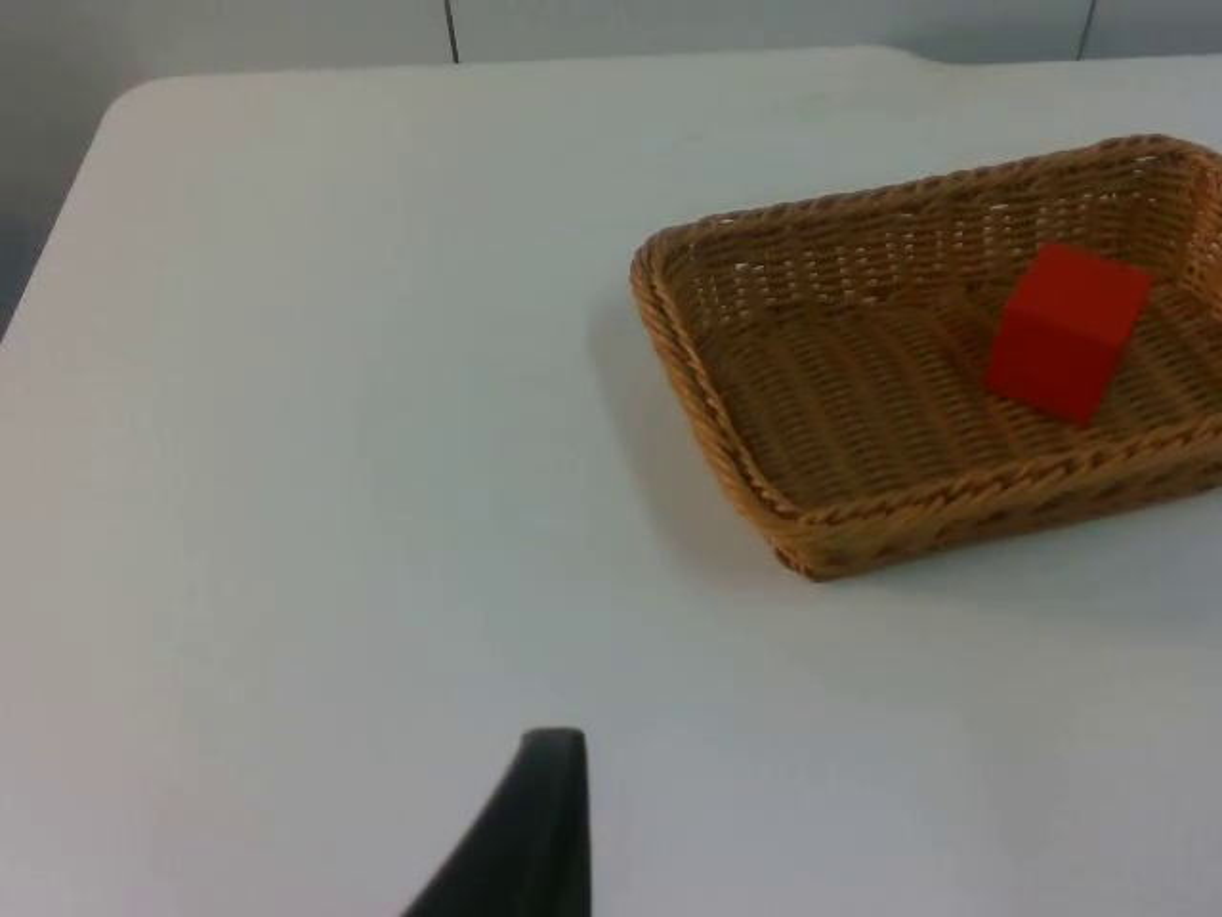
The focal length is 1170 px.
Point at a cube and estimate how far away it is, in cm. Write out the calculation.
Location: (1072, 314)
Opposite edges: (1035, 408), (1094, 254)
Apparent span = √((1094 − 1035)² + (408 − 254)²) = 165 px
True span ≈ 6.9 cm
Depth = focal length × true span / apparent span = 1170 × 6.9 / 165 = 48.9 cm
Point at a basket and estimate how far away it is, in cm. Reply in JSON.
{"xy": [821, 329], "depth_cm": 56.7}
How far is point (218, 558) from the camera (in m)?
0.494
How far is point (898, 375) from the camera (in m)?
0.545
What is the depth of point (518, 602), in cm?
47.7
